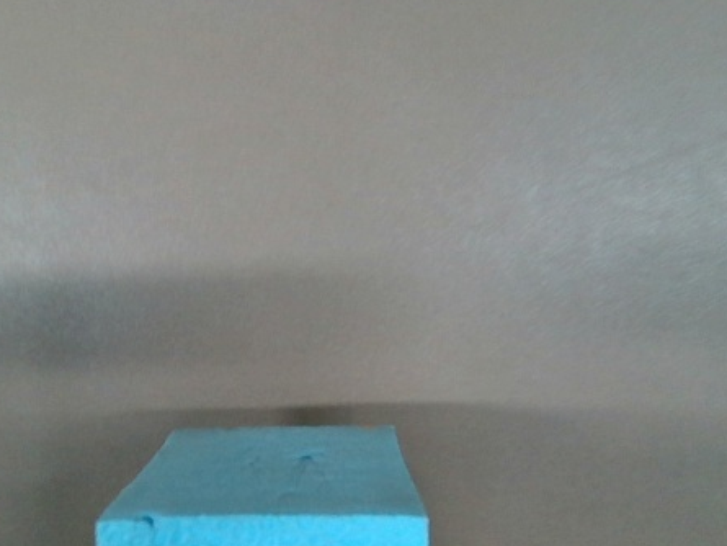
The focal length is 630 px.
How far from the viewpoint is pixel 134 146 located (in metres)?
0.207

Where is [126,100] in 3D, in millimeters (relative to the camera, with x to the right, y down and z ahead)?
(-79, -57, 207)

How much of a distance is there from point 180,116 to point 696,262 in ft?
0.561

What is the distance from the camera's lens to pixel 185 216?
207 millimetres

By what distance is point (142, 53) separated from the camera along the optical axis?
20.6 centimetres

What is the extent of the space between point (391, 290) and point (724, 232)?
0.105 meters

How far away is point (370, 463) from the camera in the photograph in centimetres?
13.7

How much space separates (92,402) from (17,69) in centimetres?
11.6

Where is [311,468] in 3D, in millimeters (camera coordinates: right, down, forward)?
(-11, 41, 132)

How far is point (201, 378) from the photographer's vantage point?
20.7 cm

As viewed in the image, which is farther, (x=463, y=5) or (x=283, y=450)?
(x=463, y=5)

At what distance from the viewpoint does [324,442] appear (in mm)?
152

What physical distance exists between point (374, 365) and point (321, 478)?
0.269 feet

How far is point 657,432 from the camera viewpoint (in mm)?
204

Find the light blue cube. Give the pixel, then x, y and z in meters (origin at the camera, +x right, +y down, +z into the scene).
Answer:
(265, 530), at (-0.017, 0.044, 0.105)

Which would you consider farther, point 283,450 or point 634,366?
point 634,366

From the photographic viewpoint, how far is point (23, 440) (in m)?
0.210
